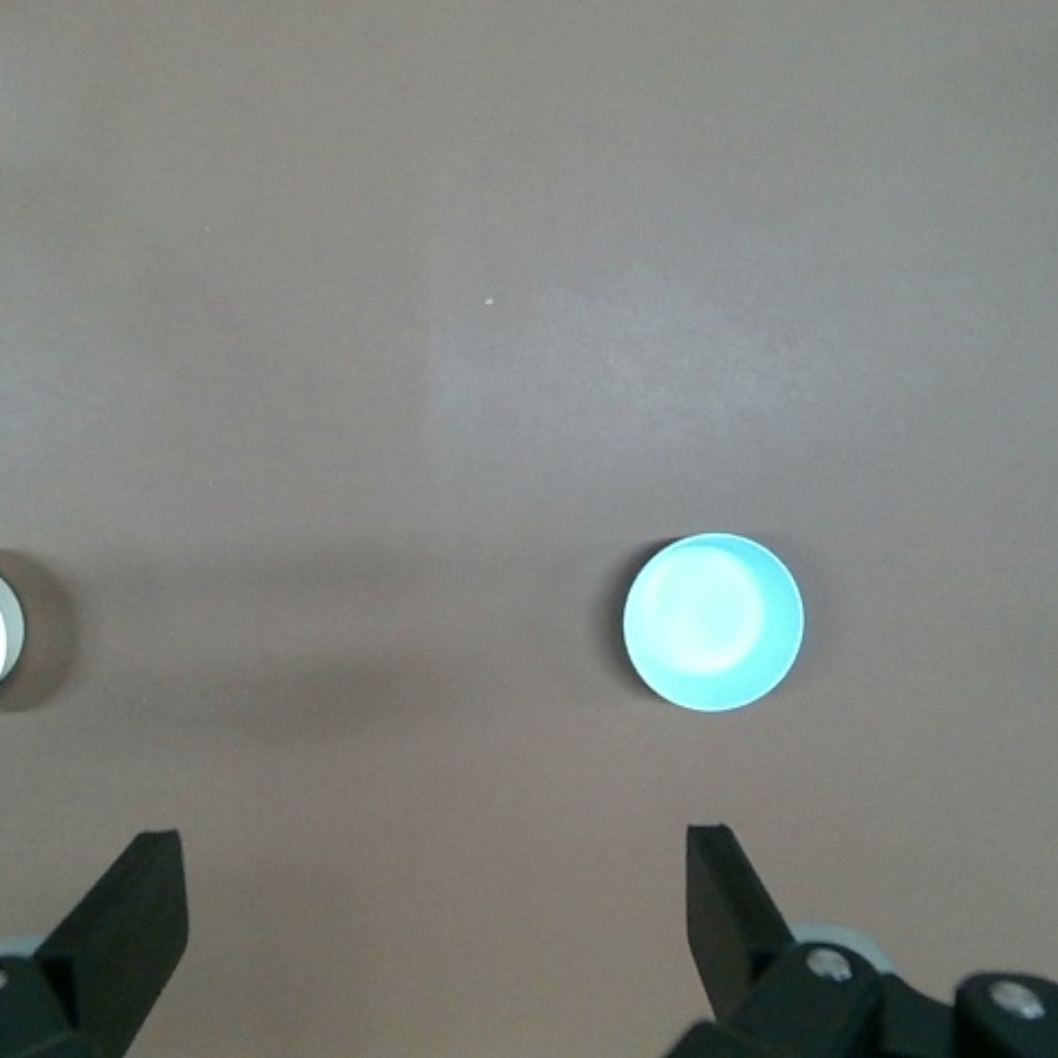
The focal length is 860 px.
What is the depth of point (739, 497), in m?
0.60
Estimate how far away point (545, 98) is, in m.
0.58
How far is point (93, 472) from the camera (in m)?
0.60
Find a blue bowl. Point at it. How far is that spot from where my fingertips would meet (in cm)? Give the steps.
Where the fingertips would meet: at (436, 843), depth ≈ 16.4 cm
Blue bowl: at (715, 616), depth ≈ 59.8 cm
Ahead = object depth - fingertip depth = 59.8 - 16.4 = 43.4 cm
Right of the fingertips ≈ 16.7 cm
Down from the fingertips ≈ -0.1 cm
Straight-line distance = √(ahead² + right² + down²) = √(43.4² + 16.7² + (-0.1)²) = 46.5 cm
